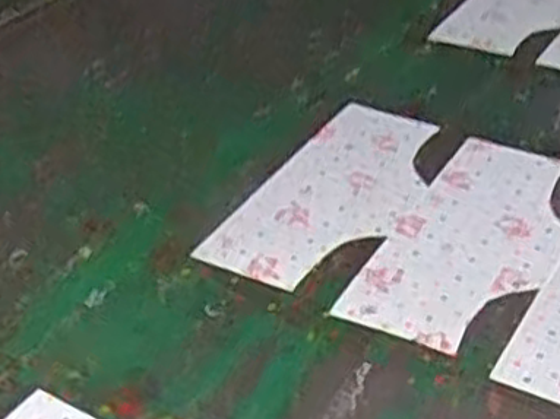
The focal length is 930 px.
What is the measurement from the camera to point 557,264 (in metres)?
0.833

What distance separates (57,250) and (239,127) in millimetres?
266

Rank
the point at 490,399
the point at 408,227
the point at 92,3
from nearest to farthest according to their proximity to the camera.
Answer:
the point at 490,399 < the point at 408,227 < the point at 92,3

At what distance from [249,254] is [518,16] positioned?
613 mm

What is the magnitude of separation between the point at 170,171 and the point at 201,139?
2.48 inches

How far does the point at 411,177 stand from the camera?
96.6cm

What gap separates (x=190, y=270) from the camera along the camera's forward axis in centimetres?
87.3

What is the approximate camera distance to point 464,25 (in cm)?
124.4

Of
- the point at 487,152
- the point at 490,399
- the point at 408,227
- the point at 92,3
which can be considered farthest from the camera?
the point at 92,3

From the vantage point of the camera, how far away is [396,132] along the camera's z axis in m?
1.047

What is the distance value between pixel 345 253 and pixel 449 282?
0.103m

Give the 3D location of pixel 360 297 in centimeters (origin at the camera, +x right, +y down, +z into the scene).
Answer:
(7.1, 7.7, 82.0)

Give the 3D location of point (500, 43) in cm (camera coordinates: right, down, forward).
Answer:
(29.3, -22.1, 122.3)

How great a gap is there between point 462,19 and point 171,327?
25.94 inches

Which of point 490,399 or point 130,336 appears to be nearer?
point 490,399

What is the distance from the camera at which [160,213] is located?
37.30 inches

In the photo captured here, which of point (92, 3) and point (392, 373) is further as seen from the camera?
point (92, 3)

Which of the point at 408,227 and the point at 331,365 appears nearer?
the point at 331,365

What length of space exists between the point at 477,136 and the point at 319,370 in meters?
0.381

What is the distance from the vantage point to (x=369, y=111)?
1072 millimetres

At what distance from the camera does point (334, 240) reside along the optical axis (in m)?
0.890

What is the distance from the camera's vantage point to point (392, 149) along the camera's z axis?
3.343 ft

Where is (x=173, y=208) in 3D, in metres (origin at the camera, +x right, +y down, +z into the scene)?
(-0.108, -0.002, 0.953)
